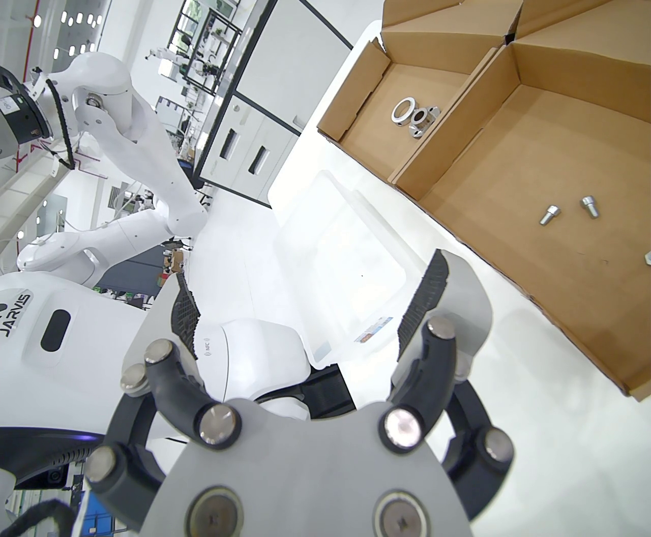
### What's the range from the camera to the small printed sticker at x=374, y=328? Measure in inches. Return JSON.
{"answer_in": 13.2}

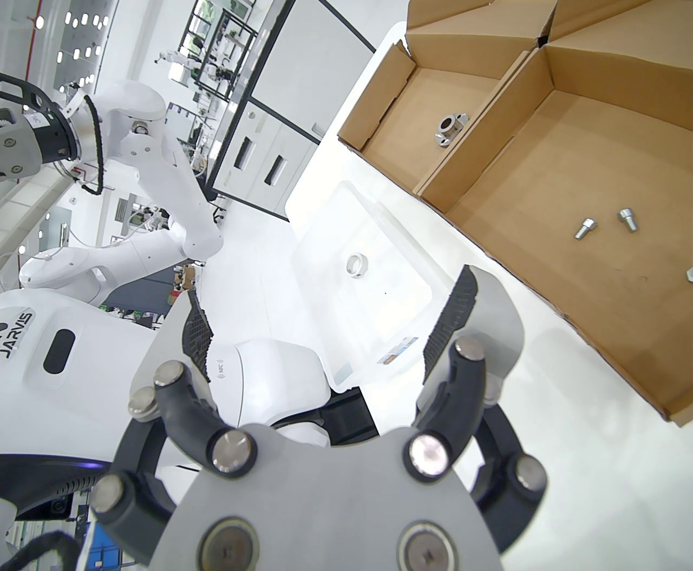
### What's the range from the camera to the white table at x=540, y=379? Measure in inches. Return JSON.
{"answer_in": 9.7}

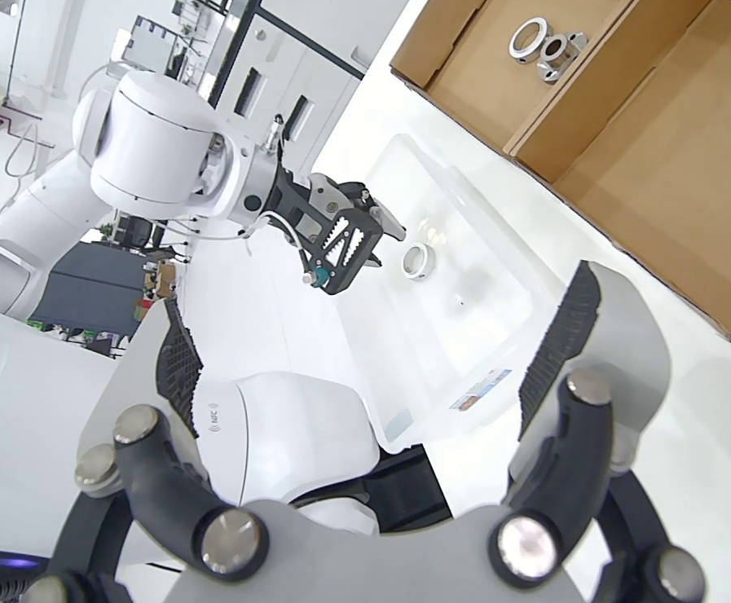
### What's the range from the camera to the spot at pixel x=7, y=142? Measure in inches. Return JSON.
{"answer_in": 213.2}

